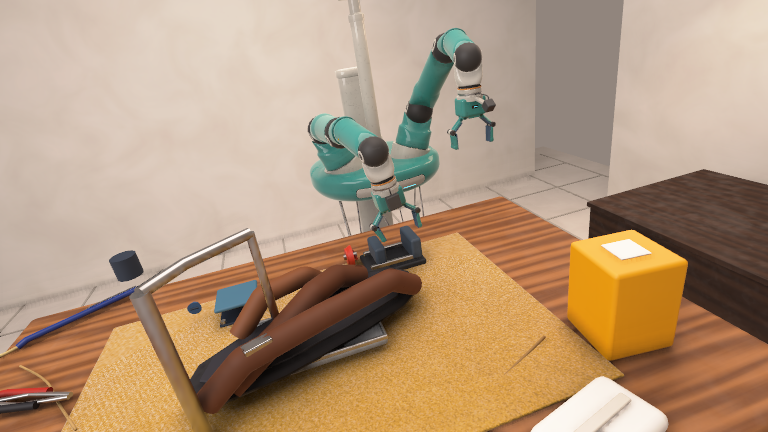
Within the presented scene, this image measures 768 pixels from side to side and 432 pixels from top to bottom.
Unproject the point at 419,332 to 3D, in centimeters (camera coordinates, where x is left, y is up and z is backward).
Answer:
(-7.4, -24.3, -84.4)

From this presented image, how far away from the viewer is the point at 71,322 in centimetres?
106.9

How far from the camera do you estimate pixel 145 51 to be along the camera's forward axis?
2.51 meters

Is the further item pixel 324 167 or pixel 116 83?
pixel 116 83

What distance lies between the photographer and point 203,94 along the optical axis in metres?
2.69

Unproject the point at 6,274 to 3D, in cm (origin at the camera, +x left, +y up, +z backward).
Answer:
(253.7, -39.3, -271.9)

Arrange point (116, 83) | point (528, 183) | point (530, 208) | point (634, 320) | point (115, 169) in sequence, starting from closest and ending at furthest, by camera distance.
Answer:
1. point (634, 320)
2. point (116, 83)
3. point (115, 169)
4. point (530, 208)
5. point (528, 183)

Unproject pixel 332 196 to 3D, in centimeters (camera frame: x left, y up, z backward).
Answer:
(19.8, 7.5, -155.7)

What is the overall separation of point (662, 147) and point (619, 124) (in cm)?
32.6

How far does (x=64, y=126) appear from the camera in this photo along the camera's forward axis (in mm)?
2524

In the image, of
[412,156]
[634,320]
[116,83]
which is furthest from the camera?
[116,83]

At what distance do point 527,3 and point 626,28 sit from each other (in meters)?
0.98

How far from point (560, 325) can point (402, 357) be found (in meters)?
0.32

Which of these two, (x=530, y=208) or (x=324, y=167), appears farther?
(x=530, y=208)

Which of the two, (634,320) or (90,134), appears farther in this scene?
(90,134)

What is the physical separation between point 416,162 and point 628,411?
1.11m

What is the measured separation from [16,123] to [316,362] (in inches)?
110.49

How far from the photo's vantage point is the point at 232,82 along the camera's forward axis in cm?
271.1

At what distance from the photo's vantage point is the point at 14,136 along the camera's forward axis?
246.8 centimetres

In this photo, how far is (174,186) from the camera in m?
2.83

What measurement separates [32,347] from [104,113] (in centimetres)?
204.2

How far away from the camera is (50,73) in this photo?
2.41 metres

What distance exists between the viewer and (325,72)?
286.1 centimetres
